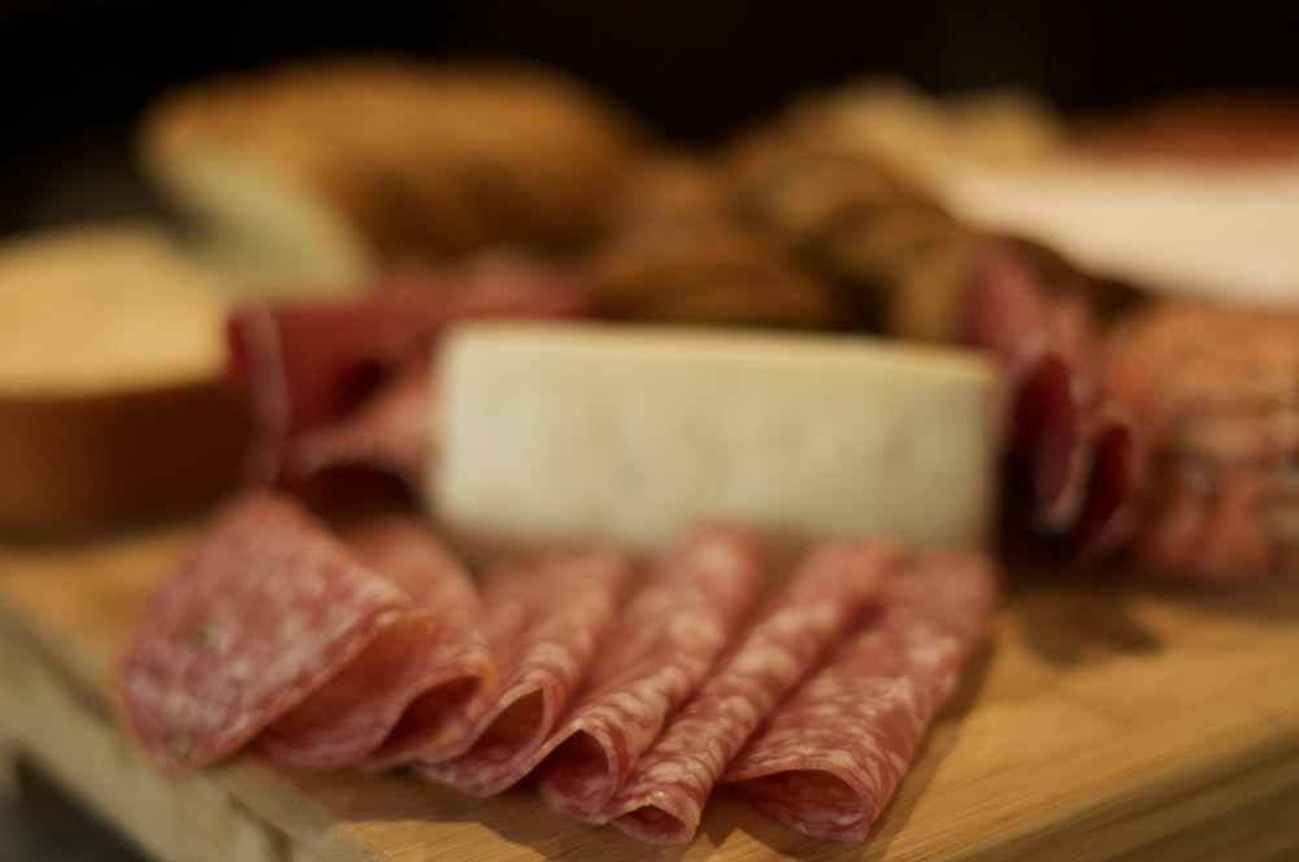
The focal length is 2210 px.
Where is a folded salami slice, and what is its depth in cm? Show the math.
Position in the image: (748, 688)
Endpoints: (629, 831), (873, 543)
Apparent size = sqrt((873 - 629)^2 + (831 - 543)^2) = 377 px
Real size ≈ 7.1 cm
Distance from the camera = focal length * real size / apparent size = 2210 * 7.1 / 377 = 41.6 cm
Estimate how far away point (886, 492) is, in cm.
49.0
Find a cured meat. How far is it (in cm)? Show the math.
Position in the image: (369, 340)
Endpoints: (250, 392), (561, 270)
Apparent size = sqrt((561 - 250)^2 + (392 - 270)^2) = 334 px
Real size ≈ 8.3 cm
Distance from the camera = focal length * real size / apparent size = 2210 * 8.3 / 334 = 54.9 cm
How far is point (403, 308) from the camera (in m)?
0.557
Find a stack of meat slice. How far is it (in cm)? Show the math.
Position in the image: (556, 667)
Endpoints: (134, 641), (952, 687)
Apparent size = sqrt((952 - 134)^2 + (687 - 641)^2) = 819 px
Real size ≈ 15.8 cm
Distance from the camera = focal length * real size / apparent size = 2210 * 15.8 / 819 = 42.6 cm
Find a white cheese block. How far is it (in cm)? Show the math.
Position in the image: (708, 436)
Endpoints: (435, 421), (993, 440)
Apparent size = sqrt((993 - 435)^2 + (440 - 421)^2) = 558 px
Real size ≈ 12.5 cm
Distance from the camera = focal length * real size / apparent size = 2210 * 12.5 / 558 = 49.5 cm
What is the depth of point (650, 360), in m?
0.495
